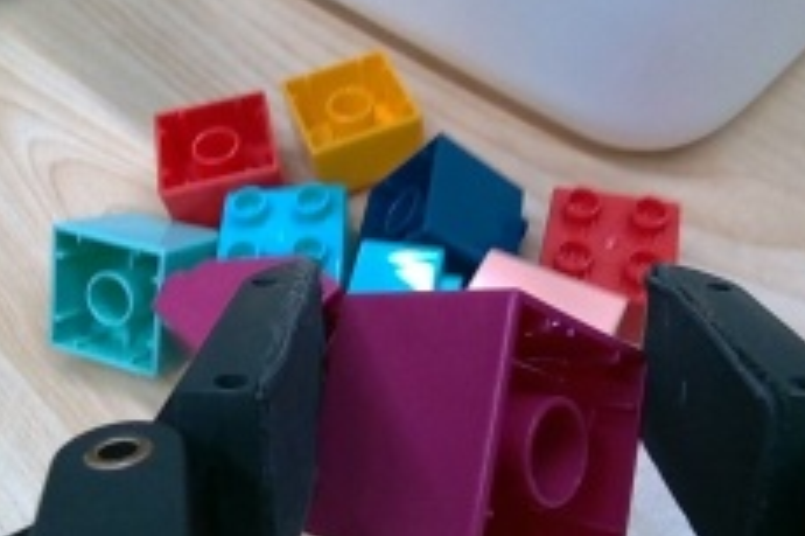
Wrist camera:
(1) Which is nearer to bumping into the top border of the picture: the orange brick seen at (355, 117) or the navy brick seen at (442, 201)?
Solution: the orange brick
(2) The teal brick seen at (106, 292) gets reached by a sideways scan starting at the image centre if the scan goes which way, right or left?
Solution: left
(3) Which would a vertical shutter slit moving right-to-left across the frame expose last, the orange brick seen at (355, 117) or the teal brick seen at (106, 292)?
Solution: the teal brick
